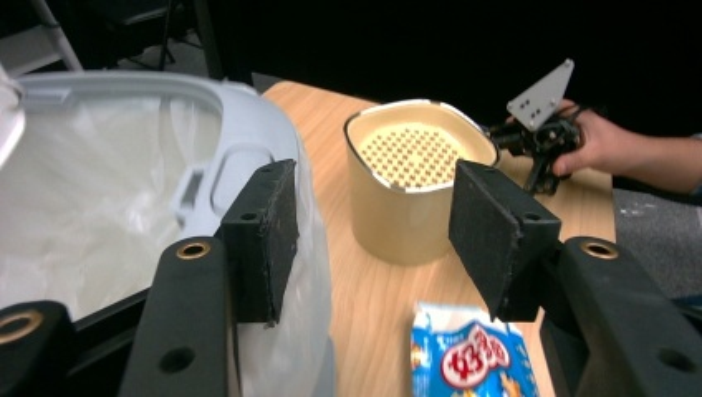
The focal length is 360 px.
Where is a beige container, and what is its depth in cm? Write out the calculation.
Position in the image: (411, 136)
Endpoints: (417, 99), (431, 259)
Span in the image = sqrt((431 - 417)^2 + (259 - 99)^2) = 161 px
Actual span ≈ 18.6 cm
Distance = focal length * actual span / span in the image = 360 * 18.6 / 161 = 41.6 cm
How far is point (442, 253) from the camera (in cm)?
41.6
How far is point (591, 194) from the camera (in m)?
0.504
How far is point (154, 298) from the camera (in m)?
0.061
